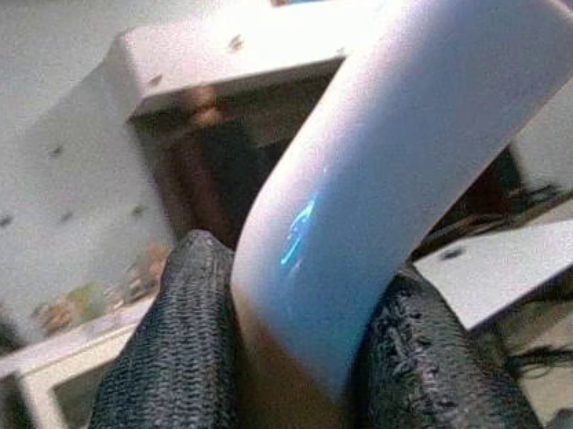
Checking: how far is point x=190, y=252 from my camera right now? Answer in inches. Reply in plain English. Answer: It's roughly 3.2 inches from the lens.
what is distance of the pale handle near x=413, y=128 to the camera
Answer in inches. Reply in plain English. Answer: The camera is 2.7 inches from the pale handle near x=413, y=128.
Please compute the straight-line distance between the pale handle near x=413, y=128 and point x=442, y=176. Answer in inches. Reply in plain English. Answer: roughly 0.3 inches
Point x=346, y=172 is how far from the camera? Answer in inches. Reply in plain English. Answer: About 2.7 inches from the camera.
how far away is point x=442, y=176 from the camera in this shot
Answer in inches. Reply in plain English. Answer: The depth is 2.8 inches.
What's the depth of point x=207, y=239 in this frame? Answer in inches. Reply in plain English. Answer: 3.3 inches or so.
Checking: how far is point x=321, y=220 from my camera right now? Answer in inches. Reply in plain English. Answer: 2.8 inches.
